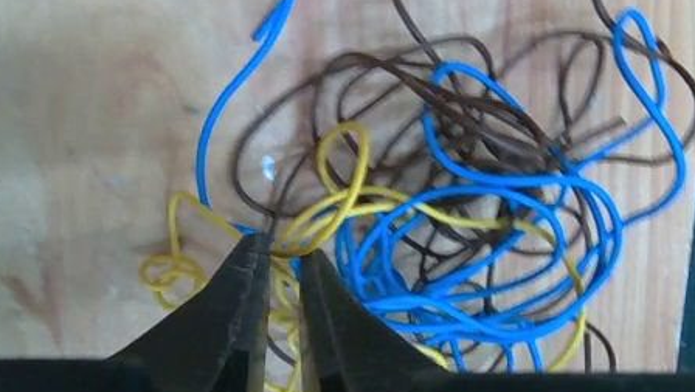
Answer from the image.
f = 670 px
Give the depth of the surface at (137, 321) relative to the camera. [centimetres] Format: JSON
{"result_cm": 18.2}

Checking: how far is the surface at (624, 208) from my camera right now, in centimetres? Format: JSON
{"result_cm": 21.8}

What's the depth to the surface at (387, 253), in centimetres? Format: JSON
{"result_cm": 19.0}

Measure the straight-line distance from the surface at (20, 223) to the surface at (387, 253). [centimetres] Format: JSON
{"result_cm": 9.8}

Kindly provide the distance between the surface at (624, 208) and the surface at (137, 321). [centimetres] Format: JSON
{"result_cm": 15.2}

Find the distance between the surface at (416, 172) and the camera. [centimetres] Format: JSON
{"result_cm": 19.1}

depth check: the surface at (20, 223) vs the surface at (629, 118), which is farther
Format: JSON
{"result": "surface at (629, 118)"}

